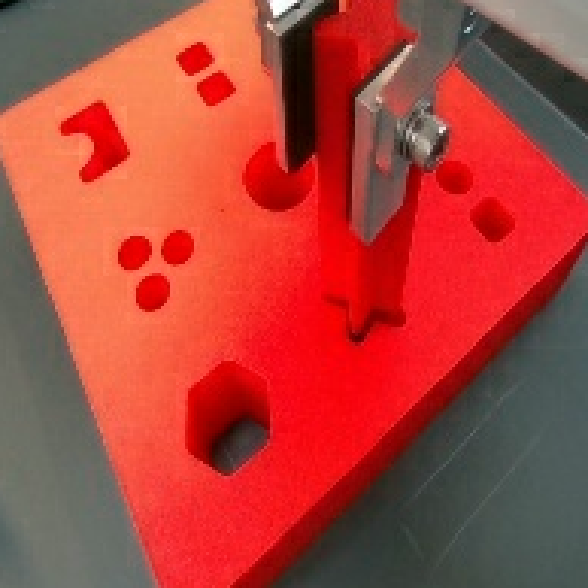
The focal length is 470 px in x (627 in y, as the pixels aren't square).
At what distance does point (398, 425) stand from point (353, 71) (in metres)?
0.110

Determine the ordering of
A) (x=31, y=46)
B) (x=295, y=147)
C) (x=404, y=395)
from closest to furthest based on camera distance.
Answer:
(x=295, y=147) < (x=404, y=395) < (x=31, y=46)

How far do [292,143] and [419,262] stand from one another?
0.305 feet

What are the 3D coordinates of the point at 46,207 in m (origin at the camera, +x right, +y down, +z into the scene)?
(-0.121, -0.032, 0.234)

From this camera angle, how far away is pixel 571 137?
0.305 m

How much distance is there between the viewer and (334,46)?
12.5cm

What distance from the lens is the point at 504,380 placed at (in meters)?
0.240

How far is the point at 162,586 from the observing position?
165mm

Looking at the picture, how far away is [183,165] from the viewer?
0.242 metres

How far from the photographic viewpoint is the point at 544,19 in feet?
0.207

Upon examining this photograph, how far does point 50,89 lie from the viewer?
26.9cm

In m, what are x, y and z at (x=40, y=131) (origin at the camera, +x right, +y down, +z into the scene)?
(-0.136, -0.065, 0.256)

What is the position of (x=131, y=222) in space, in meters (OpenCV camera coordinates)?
(-0.077, -0.026, 0.228)

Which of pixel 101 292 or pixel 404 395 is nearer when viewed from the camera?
pixel 404 395

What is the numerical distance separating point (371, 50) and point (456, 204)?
0.389 feet

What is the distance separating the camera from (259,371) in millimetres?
195

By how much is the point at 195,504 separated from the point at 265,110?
0.512 ft

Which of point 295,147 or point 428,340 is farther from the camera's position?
point 428,340

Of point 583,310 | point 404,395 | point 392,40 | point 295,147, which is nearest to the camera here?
point 392,40

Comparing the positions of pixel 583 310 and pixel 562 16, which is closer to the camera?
pixel 562 16

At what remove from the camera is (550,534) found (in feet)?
0.692

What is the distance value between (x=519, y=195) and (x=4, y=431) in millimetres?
271

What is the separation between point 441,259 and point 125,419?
144 mm
